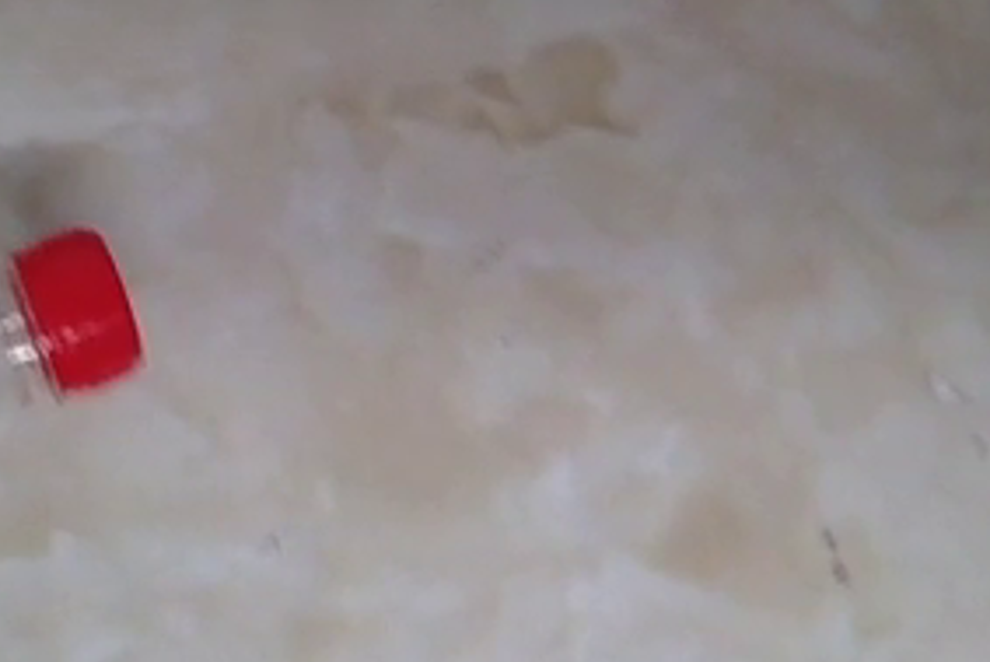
gripper aperture needed for the red cap near (71, 288)?
Best guess: 0.019 m.
Work out how long the red cap near (71, 288) is.
Somewhere around 0.030 m.
How far away does the red cap near (71, 288) sit from the point where this was shot?
Its depth is about 0.265 m.
